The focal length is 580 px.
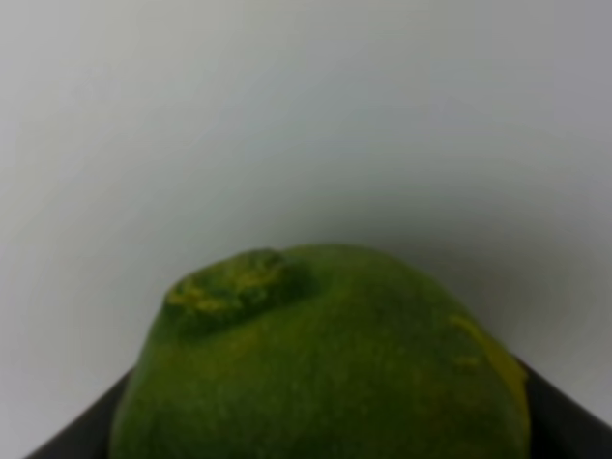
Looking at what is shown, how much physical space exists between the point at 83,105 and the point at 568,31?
0.300 feet

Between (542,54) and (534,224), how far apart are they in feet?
0.108

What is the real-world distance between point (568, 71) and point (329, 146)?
0.047 meters

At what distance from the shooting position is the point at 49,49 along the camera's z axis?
0.109 m

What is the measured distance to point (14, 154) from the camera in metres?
0.115

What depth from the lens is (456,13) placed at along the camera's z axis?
10.7 cm

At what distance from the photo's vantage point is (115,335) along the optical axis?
0.129 meters

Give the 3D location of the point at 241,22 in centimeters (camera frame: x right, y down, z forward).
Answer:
(-1.2, -3.8, 10.8)

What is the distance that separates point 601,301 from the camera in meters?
0.124

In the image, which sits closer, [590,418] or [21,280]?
[590,418]

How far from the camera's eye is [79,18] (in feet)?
0.353

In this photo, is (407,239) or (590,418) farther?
(407,239)

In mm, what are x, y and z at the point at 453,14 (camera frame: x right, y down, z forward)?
(27, -39, 107)

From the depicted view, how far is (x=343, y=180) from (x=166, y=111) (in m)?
0.037

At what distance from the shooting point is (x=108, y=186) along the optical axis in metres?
0.118

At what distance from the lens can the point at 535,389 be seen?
0.112 meters

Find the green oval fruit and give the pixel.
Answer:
(321,365)
